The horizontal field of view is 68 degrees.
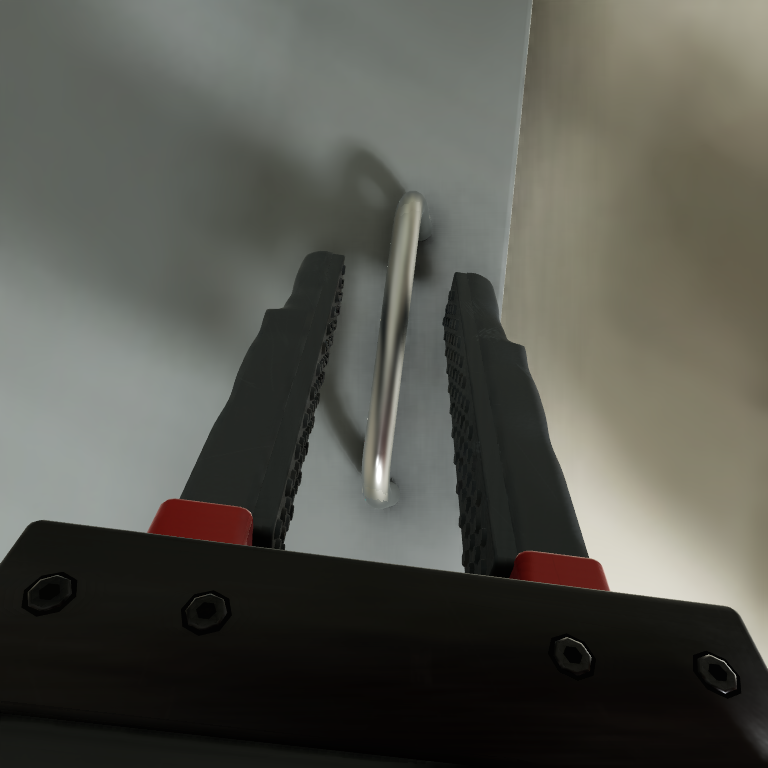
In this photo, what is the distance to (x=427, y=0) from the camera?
0.210 metres

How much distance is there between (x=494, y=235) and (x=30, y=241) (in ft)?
0.582

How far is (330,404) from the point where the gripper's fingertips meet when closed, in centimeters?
4.8

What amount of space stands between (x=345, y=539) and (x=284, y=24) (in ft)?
0.634

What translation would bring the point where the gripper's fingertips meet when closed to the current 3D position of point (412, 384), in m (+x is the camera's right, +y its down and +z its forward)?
(0.006, 0.028, 0.022)

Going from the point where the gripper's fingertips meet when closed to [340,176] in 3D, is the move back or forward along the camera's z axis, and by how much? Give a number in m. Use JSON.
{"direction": "forward", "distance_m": 0.039}

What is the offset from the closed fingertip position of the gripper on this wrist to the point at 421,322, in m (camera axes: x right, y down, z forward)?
(0.009, 0.007, 0.025)

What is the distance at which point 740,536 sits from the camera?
0.821ft

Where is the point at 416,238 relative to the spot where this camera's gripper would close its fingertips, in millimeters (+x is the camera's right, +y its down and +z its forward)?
(6, -14, -1)

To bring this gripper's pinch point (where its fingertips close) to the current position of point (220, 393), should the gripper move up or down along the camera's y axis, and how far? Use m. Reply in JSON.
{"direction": "down", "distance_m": 0.031}

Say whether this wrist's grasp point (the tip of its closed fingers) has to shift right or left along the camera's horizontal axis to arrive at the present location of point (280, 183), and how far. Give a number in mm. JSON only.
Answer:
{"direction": "left", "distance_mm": 41}

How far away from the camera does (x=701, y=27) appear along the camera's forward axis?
0.955 ft

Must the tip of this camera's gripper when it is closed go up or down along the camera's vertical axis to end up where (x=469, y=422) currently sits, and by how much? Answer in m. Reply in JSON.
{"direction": "down", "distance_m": 0.035}

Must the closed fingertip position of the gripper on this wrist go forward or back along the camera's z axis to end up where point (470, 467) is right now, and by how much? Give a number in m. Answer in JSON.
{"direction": "back", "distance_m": 0.064}

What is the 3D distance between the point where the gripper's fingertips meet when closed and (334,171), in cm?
6.6

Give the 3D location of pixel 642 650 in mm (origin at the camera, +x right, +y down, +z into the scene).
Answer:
(27, 28, 59)

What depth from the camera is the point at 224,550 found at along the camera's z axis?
6.2 cm

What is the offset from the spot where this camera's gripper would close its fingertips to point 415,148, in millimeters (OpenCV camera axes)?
(8, -56, 35)

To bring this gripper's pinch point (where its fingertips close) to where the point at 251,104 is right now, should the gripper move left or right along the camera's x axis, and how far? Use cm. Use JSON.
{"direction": "left", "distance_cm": 5.4}

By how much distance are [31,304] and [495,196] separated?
17.7 cm
